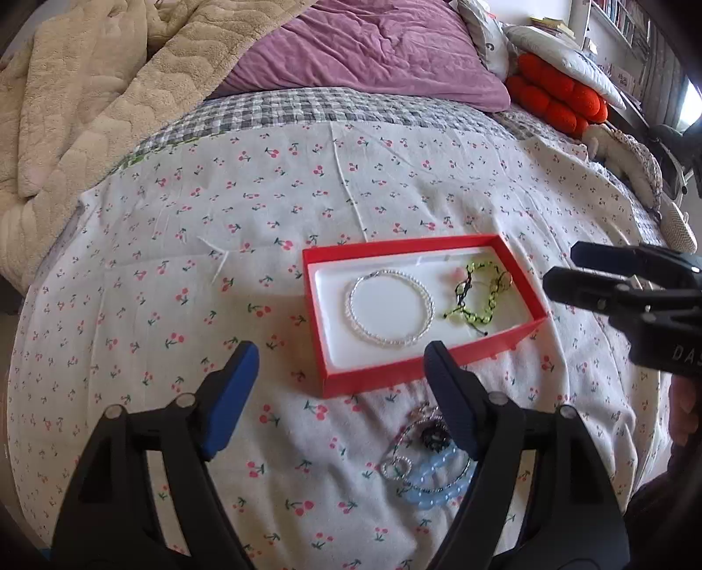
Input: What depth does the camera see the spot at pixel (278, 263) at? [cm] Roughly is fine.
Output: 24
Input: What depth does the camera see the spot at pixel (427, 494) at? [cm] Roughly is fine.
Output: 14
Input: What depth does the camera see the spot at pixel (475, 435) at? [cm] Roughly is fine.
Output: 6
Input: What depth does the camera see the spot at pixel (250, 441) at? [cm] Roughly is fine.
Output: 15
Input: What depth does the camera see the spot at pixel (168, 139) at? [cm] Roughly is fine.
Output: 31
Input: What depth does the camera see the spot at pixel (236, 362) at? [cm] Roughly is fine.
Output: 9
